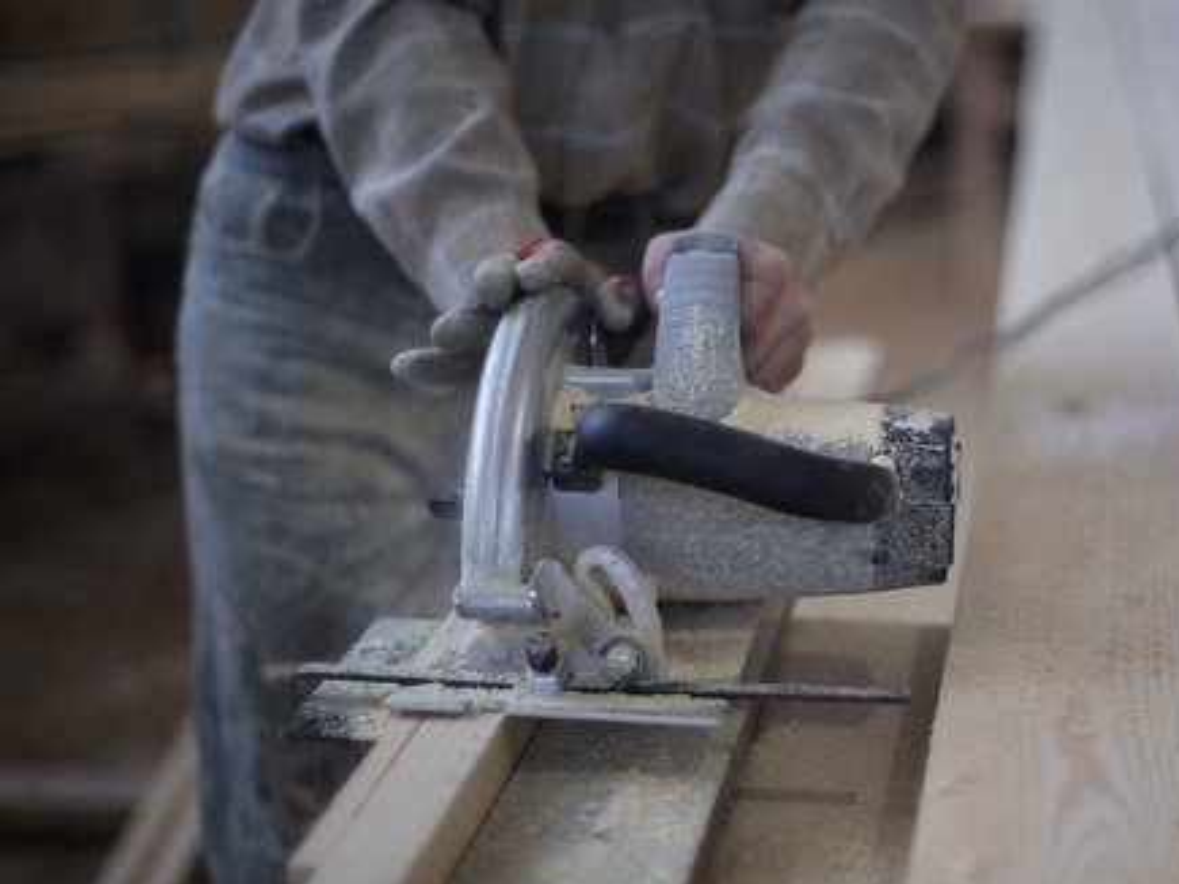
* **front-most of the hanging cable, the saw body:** the saw body
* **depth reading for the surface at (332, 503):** 145.1 cm
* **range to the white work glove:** 105.7 cm
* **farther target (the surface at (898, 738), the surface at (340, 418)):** the surface at (340, 418)
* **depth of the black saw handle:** 97.1 cm
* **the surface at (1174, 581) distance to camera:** 111.5 cm
